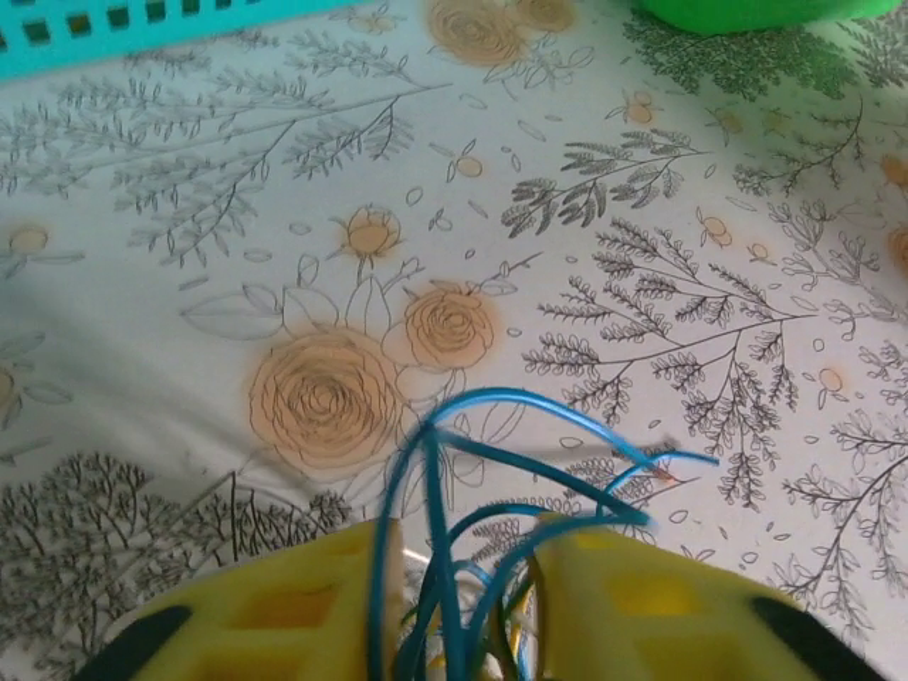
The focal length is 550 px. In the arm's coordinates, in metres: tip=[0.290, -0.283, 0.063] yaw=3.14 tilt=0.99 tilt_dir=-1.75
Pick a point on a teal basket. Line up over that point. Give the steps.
Teal basket: at (46, 34)
Where the gripper would land: (423, 572)
Offset right in the picture ≈ -0.113 m
Offset up in the picture ≈ 0.134 m
Picture right, in the arm's axes = (cos(yaw), sin(yaw)) = (cos(3.14), sin(3.14)) = (-1.000, 0.002)
Picture up, in the arm's axes = (-sin(yaw), cos(yaw)) = (-0.002, -1.000)
Move = offset right × picture right + offset up × picture up = -0.113 × (-1.000, 0.002) + 0.134 × (-0.002, -1.000) = (0.113, -0.134) m
Goal = tip + move = (0.290, -0.283) + (0.113, -0.134) = (0.403, -0.417) m
Distance to move = √(0.113² + (-0.134)²) = 0.175 m
Already lined up (within 0.02 m)? 0.175 ≥ 0.02, so no
